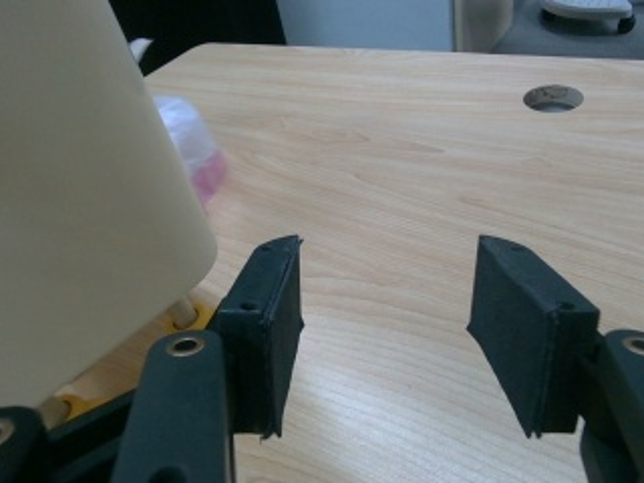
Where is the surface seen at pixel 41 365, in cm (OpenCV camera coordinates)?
(-10.6, 4.7, 17.1)

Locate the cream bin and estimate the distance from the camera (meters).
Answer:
[35,190], 0.146 meters

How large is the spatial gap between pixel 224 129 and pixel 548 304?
445 millimetres

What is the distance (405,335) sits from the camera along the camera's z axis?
0.242m

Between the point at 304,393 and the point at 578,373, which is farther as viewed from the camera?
the point at 304,393

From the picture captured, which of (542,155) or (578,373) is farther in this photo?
(542,155)

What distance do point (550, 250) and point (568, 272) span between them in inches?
0.75

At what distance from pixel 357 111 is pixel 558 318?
394mm

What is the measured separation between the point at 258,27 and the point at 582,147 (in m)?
1.462

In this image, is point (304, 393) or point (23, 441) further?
point (304, 393)

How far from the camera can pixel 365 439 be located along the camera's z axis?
0.208 metres

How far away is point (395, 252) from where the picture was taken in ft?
0.947

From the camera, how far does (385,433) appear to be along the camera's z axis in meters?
0.207

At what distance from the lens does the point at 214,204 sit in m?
0.378

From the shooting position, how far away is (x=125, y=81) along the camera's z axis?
5.94 inches

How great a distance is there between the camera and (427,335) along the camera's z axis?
23.9 cm

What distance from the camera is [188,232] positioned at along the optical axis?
193 millimetres

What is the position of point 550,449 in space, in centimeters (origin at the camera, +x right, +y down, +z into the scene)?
(10.0, 9.1, 18.4)
